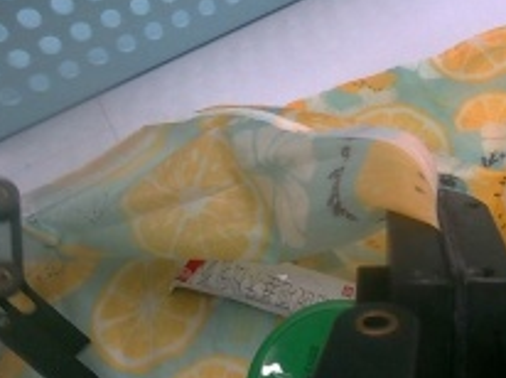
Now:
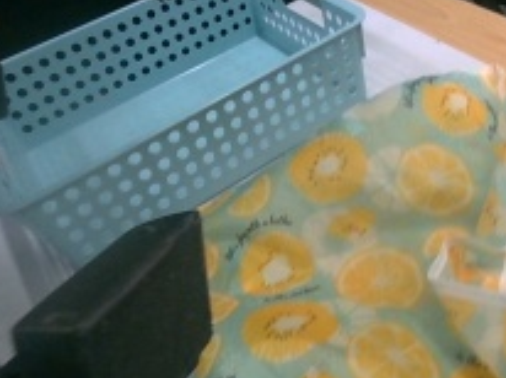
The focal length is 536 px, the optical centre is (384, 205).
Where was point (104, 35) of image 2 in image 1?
out of view
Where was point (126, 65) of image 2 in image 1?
out of view
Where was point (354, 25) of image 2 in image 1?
out of view
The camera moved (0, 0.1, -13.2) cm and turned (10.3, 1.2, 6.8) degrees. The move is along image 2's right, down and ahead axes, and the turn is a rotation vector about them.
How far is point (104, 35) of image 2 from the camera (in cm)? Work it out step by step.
In image 1: out of view, so can't triangulate
Estimated depth ≈ 49.3 cm
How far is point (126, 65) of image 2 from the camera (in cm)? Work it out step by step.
In image 1: out of view, so can't triangulate
Estimated depth ≈ 51.3 cm
